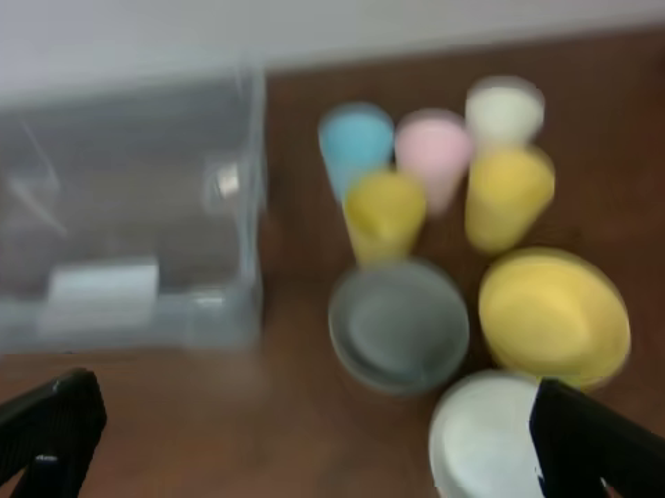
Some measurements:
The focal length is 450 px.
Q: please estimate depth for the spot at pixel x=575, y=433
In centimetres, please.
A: That's 8.8 centimetres.
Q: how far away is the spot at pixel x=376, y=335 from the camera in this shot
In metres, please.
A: It's roughly 0.434 metres from the lens.
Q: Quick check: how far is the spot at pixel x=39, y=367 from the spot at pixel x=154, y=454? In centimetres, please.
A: About 15.6 centimetres apart.
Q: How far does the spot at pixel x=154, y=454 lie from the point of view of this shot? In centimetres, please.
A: It's roughly 38.5 centimetres from the lens.
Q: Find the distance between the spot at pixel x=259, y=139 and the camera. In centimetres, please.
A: 40.8 centimetres or so.
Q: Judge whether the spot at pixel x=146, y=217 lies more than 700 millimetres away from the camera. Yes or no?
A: No.
